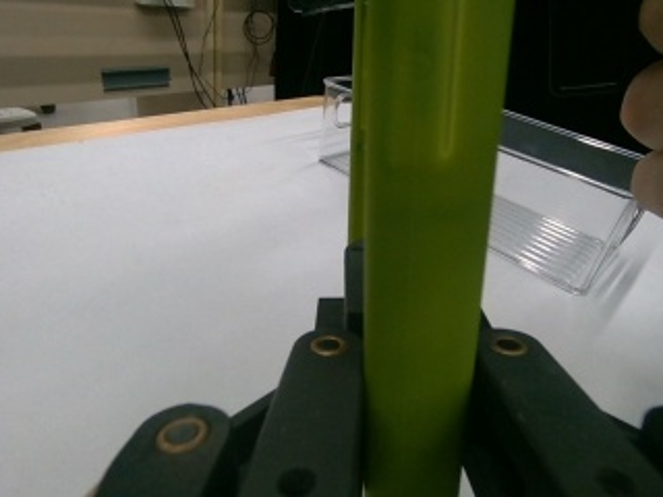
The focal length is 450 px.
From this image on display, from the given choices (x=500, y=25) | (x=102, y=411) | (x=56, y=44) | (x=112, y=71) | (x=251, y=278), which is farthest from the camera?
(x=112, y=71)

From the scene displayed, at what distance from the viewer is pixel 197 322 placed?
0.725 feet

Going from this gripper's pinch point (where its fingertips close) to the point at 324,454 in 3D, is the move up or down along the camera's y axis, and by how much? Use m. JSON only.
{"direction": "down", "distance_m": 0.017}

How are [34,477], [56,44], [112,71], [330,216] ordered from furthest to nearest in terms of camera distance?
[112,71] > [56,44] > [330,216] > [34,477]

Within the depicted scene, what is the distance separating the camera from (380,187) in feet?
0.19

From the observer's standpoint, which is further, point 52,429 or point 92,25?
point 92,25

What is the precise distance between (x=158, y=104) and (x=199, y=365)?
159.8 centimetres

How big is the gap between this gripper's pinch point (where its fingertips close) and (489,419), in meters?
0.05

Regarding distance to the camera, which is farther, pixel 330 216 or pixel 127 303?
pixel 330 216

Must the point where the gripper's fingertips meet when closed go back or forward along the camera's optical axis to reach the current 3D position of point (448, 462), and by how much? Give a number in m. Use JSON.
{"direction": "back", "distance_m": 0.040}

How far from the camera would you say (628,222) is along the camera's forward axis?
0.27 metres

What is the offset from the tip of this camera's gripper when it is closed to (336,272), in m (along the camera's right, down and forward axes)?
(-0.011, 0.008, 0.160)

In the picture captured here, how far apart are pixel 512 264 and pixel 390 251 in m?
0.27

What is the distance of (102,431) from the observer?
16.7 cm

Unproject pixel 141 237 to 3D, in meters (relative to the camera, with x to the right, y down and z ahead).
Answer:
(-0.115, -0.007, 0.277)

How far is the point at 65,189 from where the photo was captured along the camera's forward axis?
0.31 m

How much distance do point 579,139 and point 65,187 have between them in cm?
38.0

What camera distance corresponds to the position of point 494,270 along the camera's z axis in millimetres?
297

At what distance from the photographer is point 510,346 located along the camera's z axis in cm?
7.7

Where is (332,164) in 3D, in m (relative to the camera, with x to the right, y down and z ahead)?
(0.001, -0.076, 0.408)

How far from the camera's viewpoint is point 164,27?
1392mm

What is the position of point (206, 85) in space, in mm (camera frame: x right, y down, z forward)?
(-437, -571, 1580)

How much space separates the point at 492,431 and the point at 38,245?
0.27 meters

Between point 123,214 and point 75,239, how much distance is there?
37mm

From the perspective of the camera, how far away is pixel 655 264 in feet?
1.09

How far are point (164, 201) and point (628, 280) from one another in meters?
0.33

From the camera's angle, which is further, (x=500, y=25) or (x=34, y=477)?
(x=34, y=477)
